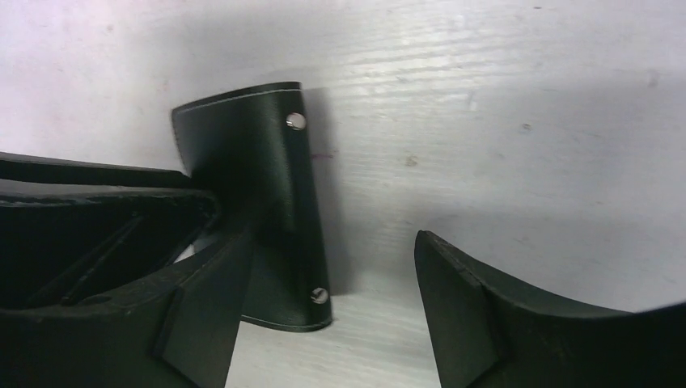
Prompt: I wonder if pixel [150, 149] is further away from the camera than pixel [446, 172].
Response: Yes.

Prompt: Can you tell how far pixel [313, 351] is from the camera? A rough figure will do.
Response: 19 centimetres.

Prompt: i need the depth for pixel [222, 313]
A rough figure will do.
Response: 11 centimetres.

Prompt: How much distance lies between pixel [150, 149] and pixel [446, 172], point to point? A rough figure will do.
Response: 16 centimetres.

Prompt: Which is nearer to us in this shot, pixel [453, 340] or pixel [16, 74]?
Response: Pixel [453, 340].

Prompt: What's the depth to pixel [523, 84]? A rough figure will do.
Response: 12 centimetres.

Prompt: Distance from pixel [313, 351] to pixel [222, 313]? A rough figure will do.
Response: 9 centimetres.

